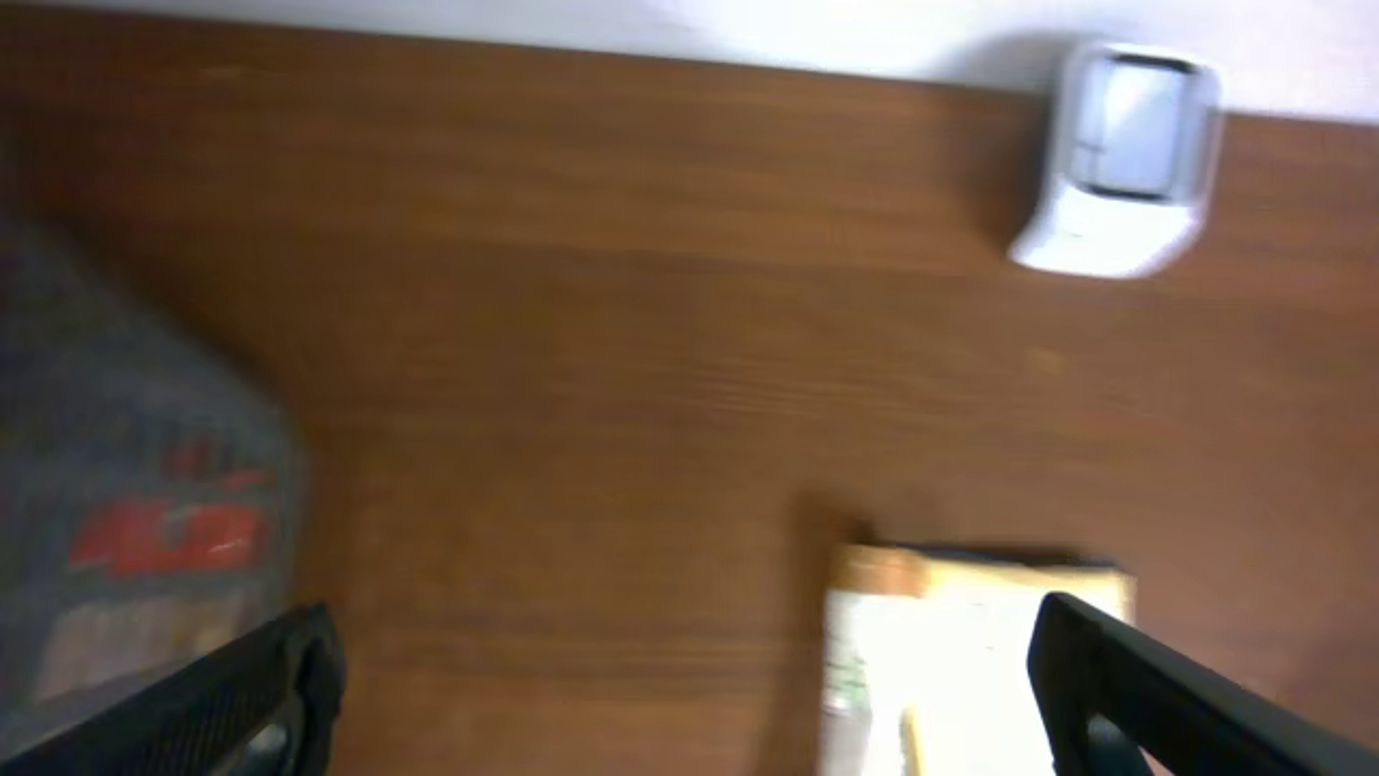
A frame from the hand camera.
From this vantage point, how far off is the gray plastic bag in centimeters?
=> 37.8 centimetres
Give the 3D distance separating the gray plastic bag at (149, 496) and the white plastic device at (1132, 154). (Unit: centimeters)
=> 60.1 centimetres
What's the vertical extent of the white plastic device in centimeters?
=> 9.0 centimetres
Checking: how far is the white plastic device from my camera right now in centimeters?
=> 42.2 centimetres
